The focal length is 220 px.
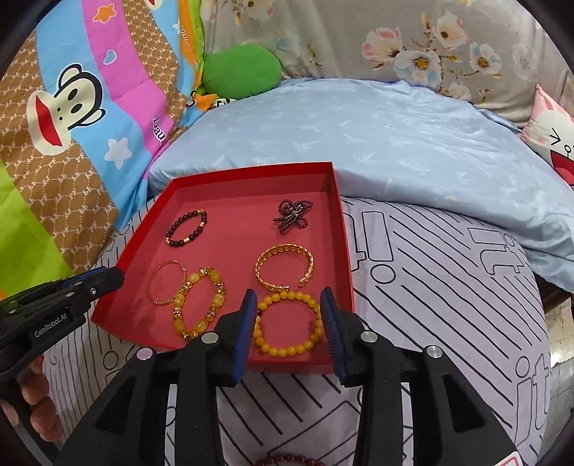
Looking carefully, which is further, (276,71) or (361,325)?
(276,71)

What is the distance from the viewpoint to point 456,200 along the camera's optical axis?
0.236 metres

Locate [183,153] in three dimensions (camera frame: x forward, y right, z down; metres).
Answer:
(0.395, -0.213, -0.179)

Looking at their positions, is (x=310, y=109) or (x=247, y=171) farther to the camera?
(x=310, y=109)

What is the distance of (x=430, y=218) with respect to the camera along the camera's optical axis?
0.248m

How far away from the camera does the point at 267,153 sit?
0.336 meters

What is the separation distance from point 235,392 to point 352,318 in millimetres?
124

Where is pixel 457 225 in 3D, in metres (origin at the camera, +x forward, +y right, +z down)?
(0.234, 0.226, -0.021)

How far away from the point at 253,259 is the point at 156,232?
148 millimetres

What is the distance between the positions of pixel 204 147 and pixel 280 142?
160mm

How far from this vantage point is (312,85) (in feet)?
2.419

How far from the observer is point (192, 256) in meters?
0.254

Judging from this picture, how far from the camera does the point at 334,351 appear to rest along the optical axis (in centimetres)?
8.2

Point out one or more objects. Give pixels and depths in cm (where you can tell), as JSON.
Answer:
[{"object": "dark red bracelet", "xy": [281, 458]}, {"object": "yellow bead bracelet", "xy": [287, 350]}, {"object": "chunky yellow bracelet", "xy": [220, 300]}, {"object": "red tray", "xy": [344, 251], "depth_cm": 17.7}]

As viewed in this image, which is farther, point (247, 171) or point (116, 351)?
point (247, 171)

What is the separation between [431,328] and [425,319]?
0.011 meters

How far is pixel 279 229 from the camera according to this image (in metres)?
0.262

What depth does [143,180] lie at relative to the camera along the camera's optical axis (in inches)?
14.86
